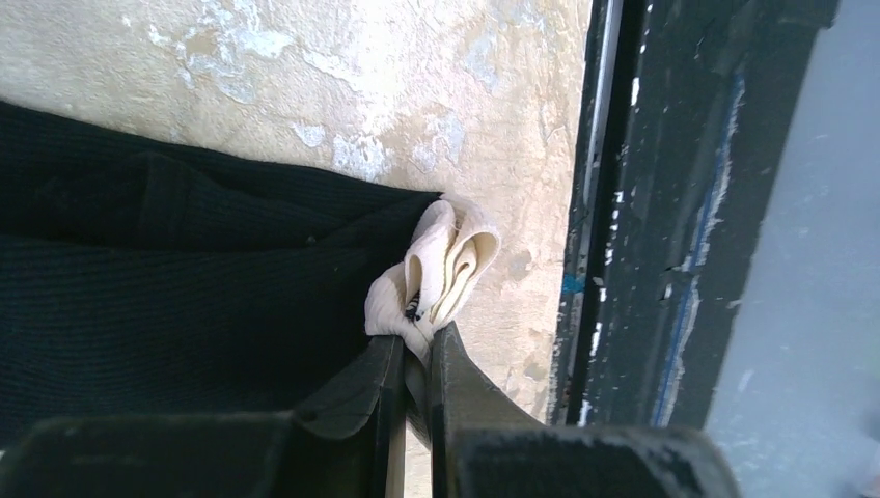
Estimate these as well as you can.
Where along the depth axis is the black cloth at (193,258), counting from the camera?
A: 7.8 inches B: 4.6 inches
B
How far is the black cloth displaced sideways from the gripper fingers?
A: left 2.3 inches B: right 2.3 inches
A
